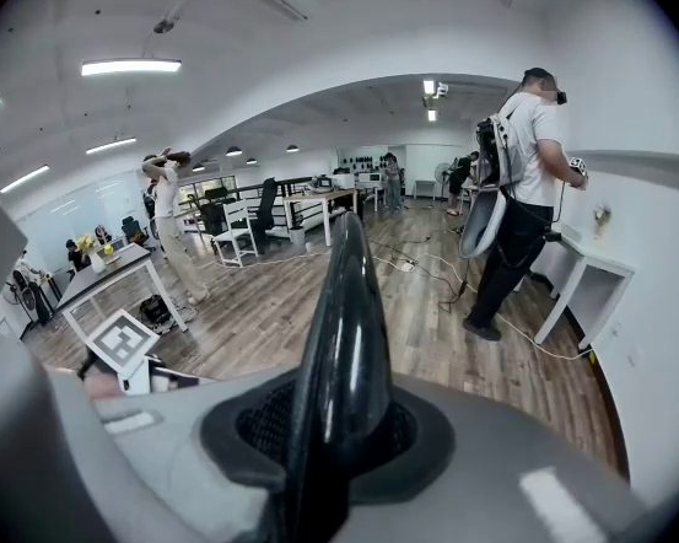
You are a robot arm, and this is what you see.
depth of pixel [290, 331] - 1.36 m.
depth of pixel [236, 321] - 1.46 m.
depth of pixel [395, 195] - 5.07 m.
